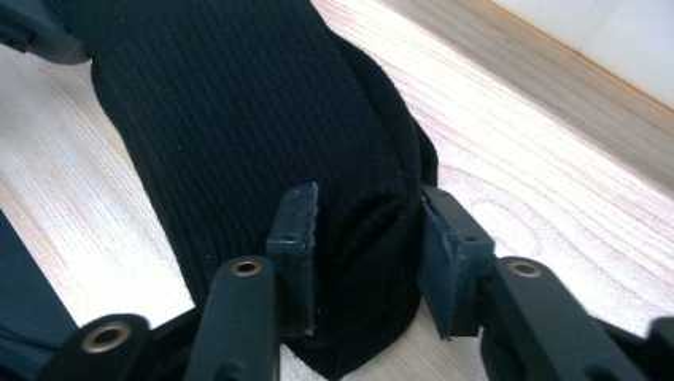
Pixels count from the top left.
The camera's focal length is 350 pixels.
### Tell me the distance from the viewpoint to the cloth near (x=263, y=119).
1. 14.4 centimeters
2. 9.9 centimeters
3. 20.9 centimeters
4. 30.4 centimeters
2.

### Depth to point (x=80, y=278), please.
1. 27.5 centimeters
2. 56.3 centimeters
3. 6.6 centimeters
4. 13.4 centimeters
4.

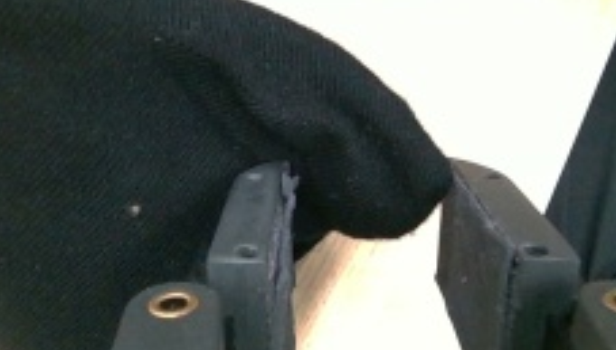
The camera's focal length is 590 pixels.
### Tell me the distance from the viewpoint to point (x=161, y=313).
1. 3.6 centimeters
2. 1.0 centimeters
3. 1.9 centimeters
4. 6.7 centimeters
4.

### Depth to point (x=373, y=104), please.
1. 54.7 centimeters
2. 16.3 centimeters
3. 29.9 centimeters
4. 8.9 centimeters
4.

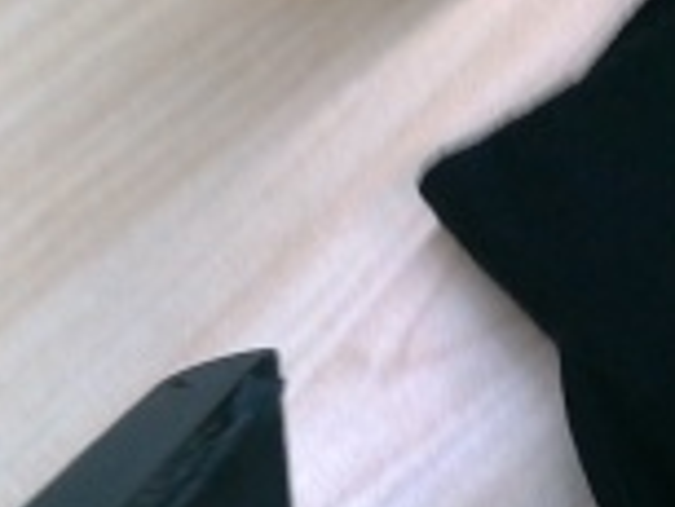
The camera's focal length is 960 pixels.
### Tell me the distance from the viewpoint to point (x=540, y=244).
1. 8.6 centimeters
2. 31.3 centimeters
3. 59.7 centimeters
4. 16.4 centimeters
4.

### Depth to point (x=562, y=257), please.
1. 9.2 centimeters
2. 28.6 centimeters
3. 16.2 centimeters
3.

